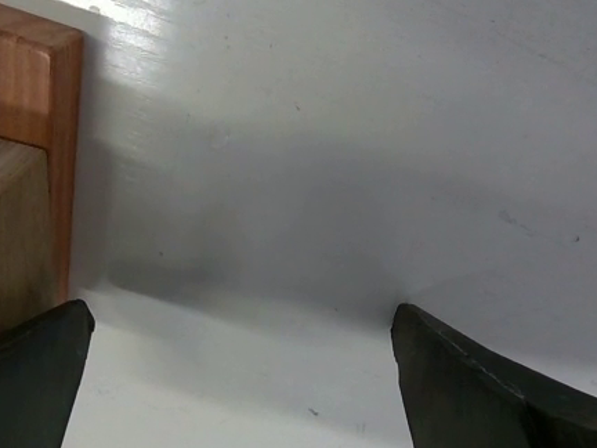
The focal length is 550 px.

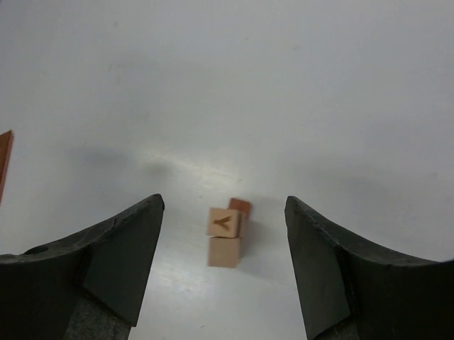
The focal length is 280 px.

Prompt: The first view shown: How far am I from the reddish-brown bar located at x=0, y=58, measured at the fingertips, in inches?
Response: 3.3

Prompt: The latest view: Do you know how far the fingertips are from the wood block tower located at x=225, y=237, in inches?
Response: 6.5

